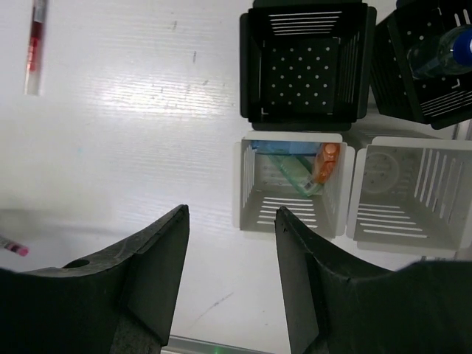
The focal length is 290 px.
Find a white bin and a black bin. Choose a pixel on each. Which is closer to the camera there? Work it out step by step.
White bin: at (262, 189), depth ≈ 32.7 cm
Black bin: at (307, 51), depth ≈ 28.4 cm
Compare the depths: 28.4 < 32.7
Closer: black bin
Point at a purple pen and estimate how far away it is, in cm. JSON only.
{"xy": [9, 245], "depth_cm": 40.6}
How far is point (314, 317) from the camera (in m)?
0.069
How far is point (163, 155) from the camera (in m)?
0.339
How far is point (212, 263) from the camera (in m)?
0.365
